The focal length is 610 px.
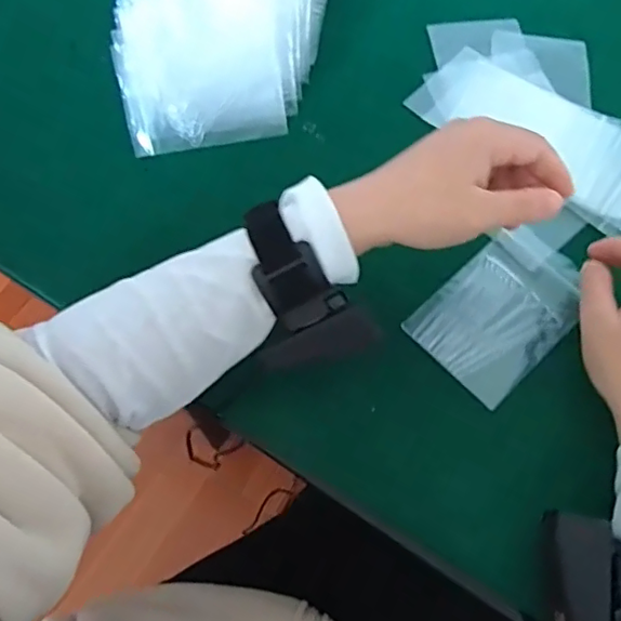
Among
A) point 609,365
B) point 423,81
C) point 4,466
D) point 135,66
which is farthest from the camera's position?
point 423,81

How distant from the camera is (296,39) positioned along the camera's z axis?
0.470m

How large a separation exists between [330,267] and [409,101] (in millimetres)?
235

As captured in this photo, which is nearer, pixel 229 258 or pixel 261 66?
pixel 229 258

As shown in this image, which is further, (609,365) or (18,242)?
(18,242)

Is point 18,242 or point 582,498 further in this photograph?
point 18,242

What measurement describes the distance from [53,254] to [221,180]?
0.456 metres

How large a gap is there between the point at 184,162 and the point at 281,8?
138 mm

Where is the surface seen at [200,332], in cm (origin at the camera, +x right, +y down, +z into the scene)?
(-5.9, 1.2, 32.8)

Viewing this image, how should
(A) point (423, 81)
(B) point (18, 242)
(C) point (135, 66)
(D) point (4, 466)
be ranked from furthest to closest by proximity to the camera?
(B) point (18, 242), (A) point (423, 81), (C) point (135, 66), (D) point (4, 466)

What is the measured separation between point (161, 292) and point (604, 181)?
0.334 m

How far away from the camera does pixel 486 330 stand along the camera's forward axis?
41.9 cm

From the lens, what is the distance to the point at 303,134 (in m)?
0.485

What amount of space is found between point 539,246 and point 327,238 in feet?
0.652

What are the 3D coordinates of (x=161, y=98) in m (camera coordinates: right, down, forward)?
(-0.114, -0.162, 0.464)

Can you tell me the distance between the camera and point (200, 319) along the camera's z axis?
12.87 inches

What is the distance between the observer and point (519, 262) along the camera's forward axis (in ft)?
1.430

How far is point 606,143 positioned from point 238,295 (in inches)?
12.56

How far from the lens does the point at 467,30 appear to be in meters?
0.527

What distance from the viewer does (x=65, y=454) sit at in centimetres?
30.4

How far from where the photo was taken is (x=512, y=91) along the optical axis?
1.595ft

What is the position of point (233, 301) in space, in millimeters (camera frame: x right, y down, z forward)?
(-41, -5, 325)

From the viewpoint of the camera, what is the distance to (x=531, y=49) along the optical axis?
20.30 inches
